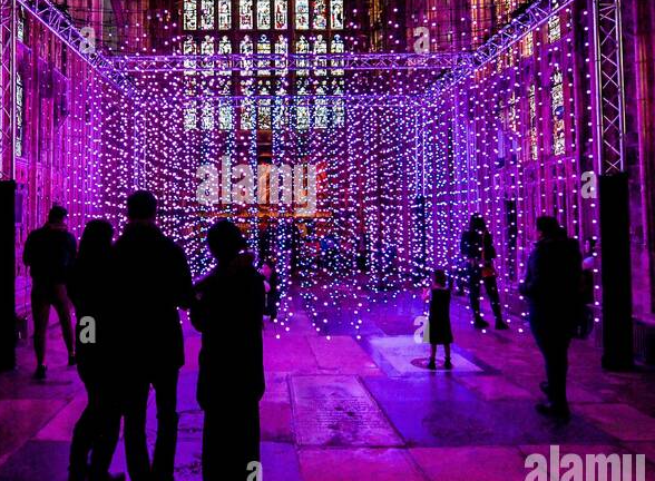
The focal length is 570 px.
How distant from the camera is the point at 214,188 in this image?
72.4ft

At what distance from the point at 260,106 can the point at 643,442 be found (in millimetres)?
20325

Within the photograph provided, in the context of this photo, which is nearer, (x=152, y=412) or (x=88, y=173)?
(x=152, y=412)

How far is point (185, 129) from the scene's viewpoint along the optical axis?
1826 cm

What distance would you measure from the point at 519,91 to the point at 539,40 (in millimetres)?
1233

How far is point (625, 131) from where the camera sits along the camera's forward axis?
8.93 meters

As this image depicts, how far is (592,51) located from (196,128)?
14359 mm

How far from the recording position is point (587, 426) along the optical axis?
5.18 metres

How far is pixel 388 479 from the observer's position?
3.95 metres

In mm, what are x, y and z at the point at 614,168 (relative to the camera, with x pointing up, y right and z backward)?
(960, 3732, -8220)

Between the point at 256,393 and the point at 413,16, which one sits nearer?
the point at 256,393

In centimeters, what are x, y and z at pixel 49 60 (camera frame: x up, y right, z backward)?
(385, -599, -1160)

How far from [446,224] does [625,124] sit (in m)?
6.96

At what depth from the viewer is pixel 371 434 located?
15.7ft

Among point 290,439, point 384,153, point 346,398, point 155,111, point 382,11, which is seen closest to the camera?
point 290,439

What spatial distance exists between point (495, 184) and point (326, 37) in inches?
615

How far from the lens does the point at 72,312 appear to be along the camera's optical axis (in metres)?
6.71

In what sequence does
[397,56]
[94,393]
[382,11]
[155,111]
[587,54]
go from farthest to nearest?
[382,11] > [155,111] > [397,56] > [587,54] > [94,393]

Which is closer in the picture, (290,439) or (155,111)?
(290,439)

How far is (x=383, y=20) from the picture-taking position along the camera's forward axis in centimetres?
2495

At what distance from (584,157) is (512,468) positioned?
725 centimetres

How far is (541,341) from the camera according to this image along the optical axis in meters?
5.29

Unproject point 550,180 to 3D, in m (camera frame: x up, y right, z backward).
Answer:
(1.13, 4.10, -11.49)
